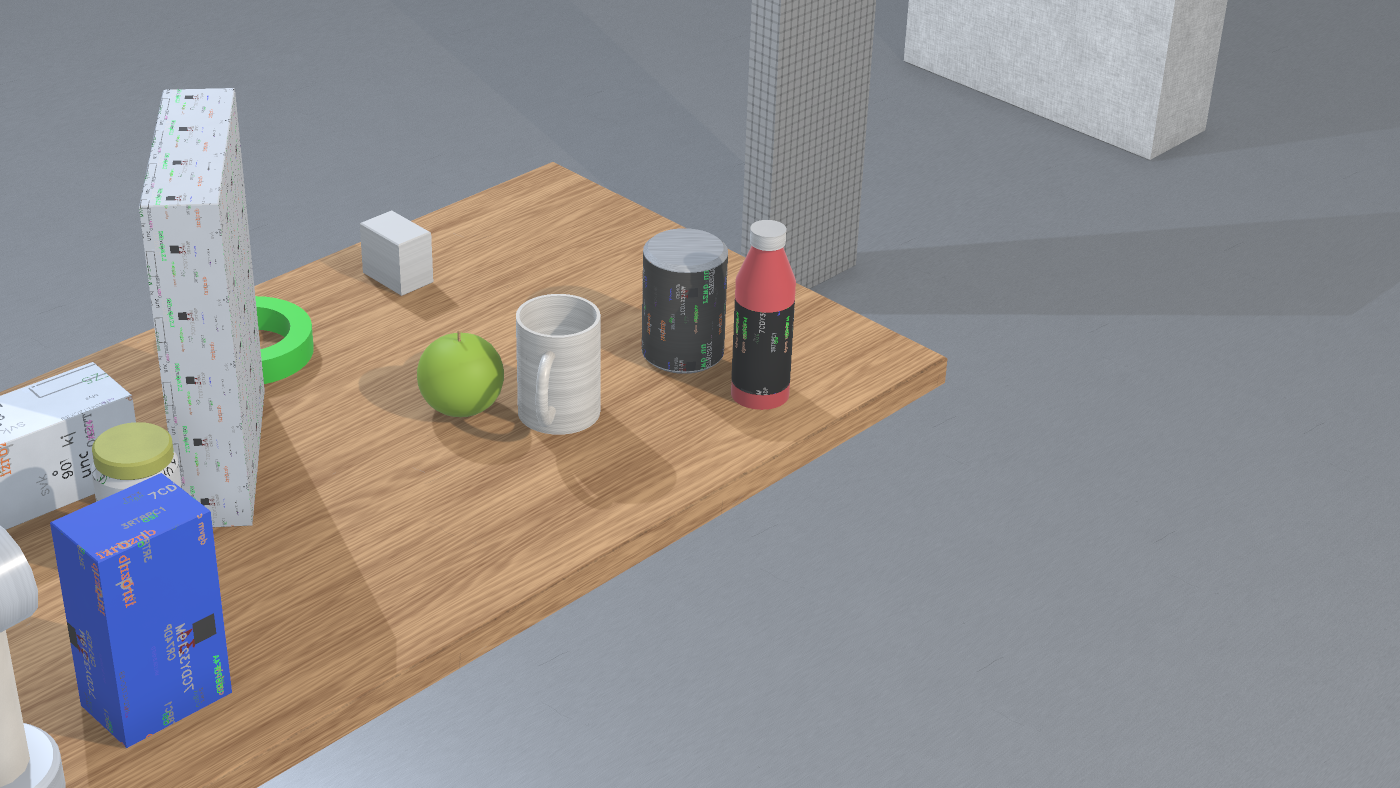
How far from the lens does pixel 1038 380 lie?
307.3 cm

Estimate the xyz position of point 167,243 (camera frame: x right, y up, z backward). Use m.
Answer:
(-0.385, 0.109, -1.565)

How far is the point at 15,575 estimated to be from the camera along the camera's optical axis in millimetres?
1340

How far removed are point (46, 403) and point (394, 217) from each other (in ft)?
1.41

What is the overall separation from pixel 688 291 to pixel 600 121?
1915mm

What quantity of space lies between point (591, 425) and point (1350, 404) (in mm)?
1568

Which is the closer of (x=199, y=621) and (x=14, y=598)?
(x=14, y=598)

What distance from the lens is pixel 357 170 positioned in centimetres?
355.5

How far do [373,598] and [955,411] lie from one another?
4.906 feet

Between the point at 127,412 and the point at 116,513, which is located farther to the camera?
the point at 127,412

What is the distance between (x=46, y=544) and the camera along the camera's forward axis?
66.21 inches

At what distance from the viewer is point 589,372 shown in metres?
1.81

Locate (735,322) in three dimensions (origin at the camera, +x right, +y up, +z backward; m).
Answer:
(0.030, 0.061, -1.841)

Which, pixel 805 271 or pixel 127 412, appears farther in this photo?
pixel 805 271

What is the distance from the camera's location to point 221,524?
170.4cm

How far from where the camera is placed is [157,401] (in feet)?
6.08

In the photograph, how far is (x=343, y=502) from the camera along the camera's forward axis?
1.74 metres
